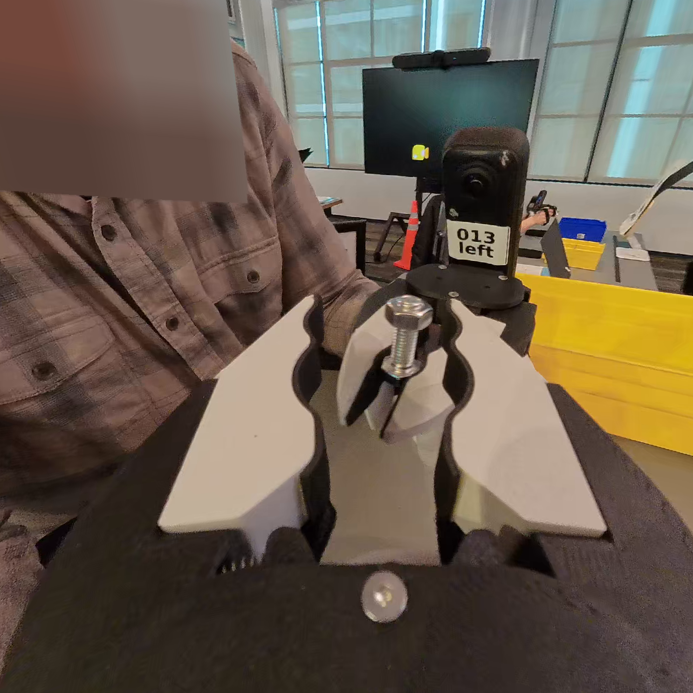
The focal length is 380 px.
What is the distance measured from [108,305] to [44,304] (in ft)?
0.139

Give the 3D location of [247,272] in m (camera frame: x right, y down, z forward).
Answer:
(-0.106, -0.082, 0.423)

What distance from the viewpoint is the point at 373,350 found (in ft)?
0.565

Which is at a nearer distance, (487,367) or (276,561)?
(276,561)

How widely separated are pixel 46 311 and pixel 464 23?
17.913 ft

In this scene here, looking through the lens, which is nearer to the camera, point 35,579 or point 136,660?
point 136,660

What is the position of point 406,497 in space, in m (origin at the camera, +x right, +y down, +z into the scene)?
(0.058, 0.140, 0.350)

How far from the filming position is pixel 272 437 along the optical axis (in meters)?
0.079

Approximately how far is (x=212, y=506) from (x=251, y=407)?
0.024 m

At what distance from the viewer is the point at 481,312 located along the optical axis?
20.4 centimetres

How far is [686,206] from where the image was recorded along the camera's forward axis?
148.41 inches

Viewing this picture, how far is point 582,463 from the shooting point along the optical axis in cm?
6.9

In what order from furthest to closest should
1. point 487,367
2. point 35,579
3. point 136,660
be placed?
point 35,579
point 487,367
point 136,660

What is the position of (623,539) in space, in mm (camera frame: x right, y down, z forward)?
(45, 31, 57)

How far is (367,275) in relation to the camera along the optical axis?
12.344 ft

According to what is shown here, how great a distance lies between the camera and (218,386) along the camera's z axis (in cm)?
9.4

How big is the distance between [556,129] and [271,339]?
5.399m

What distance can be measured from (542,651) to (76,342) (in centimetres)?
35.0

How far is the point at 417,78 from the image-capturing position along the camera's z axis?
3.359 meters

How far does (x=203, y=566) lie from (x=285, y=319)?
0.235 ft

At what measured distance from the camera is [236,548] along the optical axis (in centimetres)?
6.5

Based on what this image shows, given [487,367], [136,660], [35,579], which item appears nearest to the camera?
[136,660]

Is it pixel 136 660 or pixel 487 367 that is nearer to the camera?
pixel 136 660
